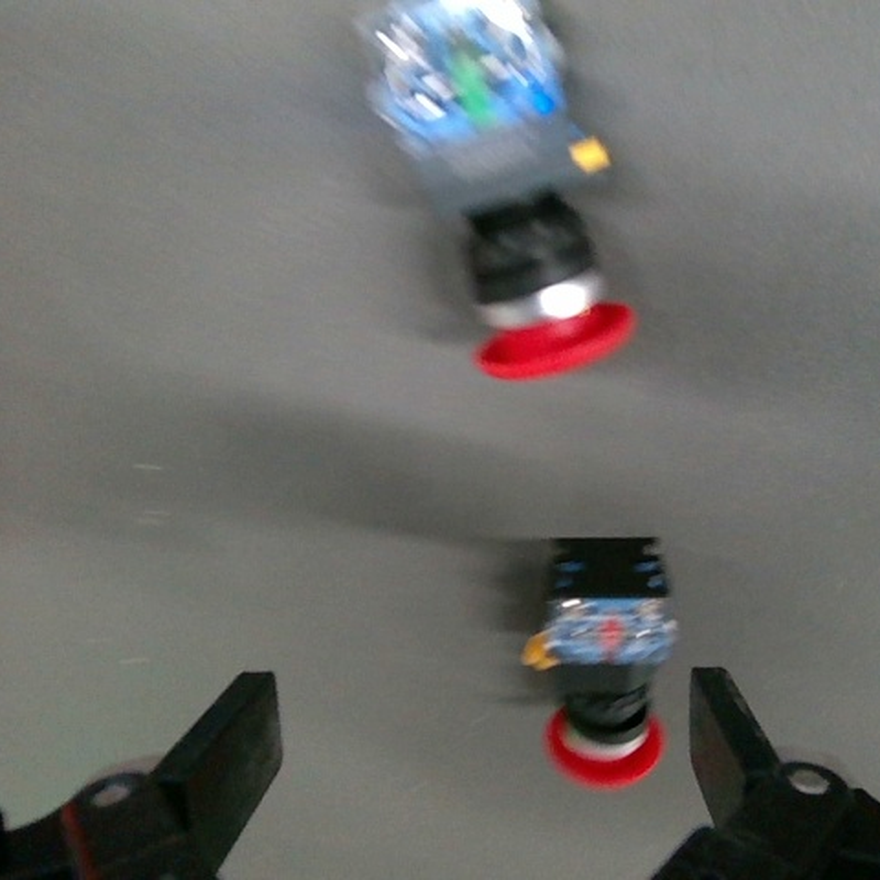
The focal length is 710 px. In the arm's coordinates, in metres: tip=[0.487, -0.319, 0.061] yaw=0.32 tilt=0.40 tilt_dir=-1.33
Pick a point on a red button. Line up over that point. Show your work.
Red button: pixel (602, 670)
Where the gripper would land: (505, 545)
Error right in the image ~ 0.029 m
Error up in the image ~ -0.022 m
Image right, in the arm's axes = (cos(yaw), sin(yaw)) = (cos(0.32), sin(0.32)) = (0.949, 0.315)
Image up, in the arm's axes = (-sin(yaw), cos(yaw)) = (-0.315, 0.949)
Move = error right * image right + error up * image up = 0.029 * (0.949, 0.315) + (-0.022) * (-0.315, 0.949) = (0.034, -0.012) m
Goal = tip + move = (0.487, -0.319) + (0.034, -0.012) = (0.521, -0.331) m
Length of the move = sqrt(0.034**2 + (-0.012)**2) = 0.036 m
Lined up before moving (within 0.02 m)? 0.036 >= 0.02, so no
